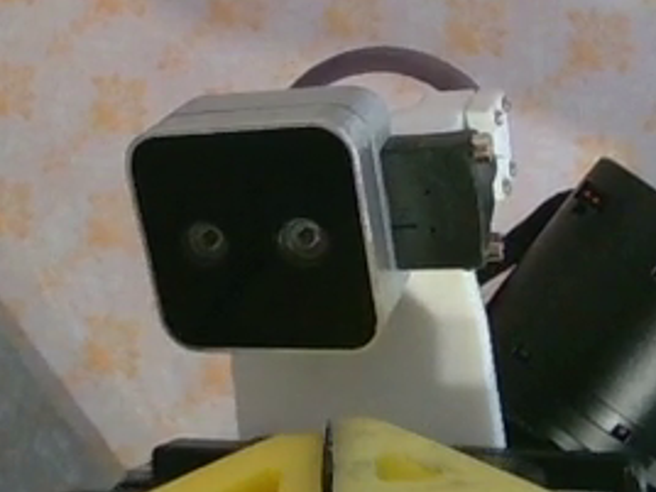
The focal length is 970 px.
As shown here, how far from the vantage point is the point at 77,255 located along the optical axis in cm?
76.4

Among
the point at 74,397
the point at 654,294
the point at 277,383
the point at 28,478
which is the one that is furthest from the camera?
the point at 74,397

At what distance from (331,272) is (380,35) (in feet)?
1.932

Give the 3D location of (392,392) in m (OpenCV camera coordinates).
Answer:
(0.012, 0.027, 0.186)

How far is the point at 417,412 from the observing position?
18.6 centimetres

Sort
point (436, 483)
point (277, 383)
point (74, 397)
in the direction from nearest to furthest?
point (436, 483), point (277, 383), point (74, 397)

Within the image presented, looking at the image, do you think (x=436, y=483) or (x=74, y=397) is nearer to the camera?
(x=436, y=483)

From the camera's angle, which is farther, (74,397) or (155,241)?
(74,397)

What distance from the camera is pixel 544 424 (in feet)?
0.749

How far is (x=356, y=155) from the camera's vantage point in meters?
0.153

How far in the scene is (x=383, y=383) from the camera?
18.6cm

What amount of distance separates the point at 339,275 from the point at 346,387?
0.033 metres

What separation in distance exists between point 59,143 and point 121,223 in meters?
0.083

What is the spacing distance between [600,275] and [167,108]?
570mm

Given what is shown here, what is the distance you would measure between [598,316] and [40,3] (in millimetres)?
654

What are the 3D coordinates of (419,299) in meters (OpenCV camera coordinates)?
(0.017, 0.009, 0.179)

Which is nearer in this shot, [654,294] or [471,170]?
[471,170]

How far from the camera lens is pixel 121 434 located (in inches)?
29.79

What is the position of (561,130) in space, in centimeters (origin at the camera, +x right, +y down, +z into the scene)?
(17.3, -8.6, 70.6)

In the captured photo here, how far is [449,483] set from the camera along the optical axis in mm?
80

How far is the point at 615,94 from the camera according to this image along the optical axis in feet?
2.296

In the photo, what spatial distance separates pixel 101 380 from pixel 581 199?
583 mm

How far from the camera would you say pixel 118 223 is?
0.759 metres
